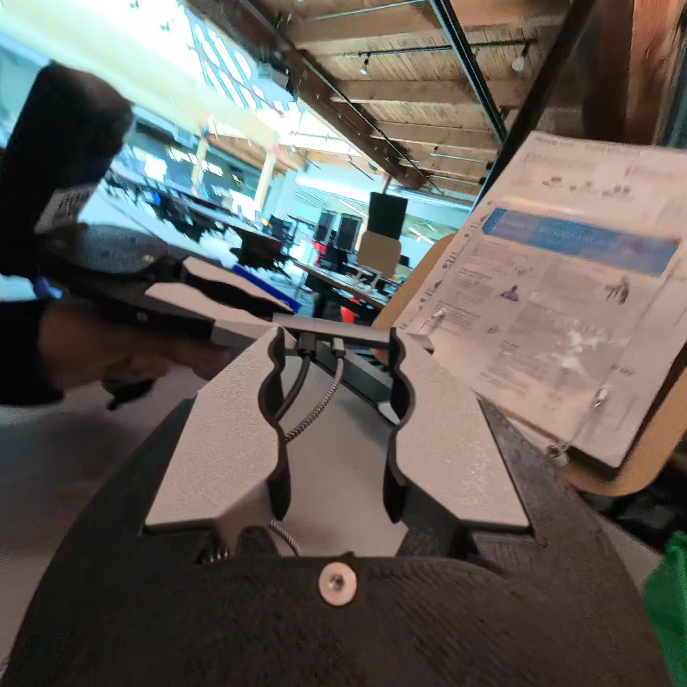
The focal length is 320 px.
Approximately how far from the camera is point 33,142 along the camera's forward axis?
152mm

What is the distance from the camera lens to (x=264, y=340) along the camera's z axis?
11.8cm

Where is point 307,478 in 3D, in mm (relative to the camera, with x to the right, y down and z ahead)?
(-34, 128, 298)

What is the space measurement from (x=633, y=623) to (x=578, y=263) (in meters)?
0.46

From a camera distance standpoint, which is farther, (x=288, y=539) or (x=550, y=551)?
(x=288, y=539)

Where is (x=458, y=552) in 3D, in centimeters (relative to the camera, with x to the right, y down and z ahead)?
(2.3, 4.2, 6.4)

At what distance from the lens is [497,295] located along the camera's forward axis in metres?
0.43

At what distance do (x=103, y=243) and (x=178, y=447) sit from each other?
0.18 m

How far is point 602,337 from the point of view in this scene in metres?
0.36

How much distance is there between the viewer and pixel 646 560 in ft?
1.32

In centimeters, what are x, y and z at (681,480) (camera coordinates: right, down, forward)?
(133.9, 54.8, 128.7)

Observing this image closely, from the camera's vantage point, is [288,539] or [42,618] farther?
[288,539]

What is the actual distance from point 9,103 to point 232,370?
249.07 inches

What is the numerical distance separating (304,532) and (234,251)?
4027mm

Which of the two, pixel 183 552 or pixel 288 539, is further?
pixel 288 539

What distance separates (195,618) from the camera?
4.4cm

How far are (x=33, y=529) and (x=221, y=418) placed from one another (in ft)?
0.61

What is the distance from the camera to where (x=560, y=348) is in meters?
0.37

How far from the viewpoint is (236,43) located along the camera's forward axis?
458.0 cm

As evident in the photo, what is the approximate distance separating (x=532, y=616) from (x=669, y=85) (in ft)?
13.30

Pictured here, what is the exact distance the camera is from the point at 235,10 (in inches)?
175.89
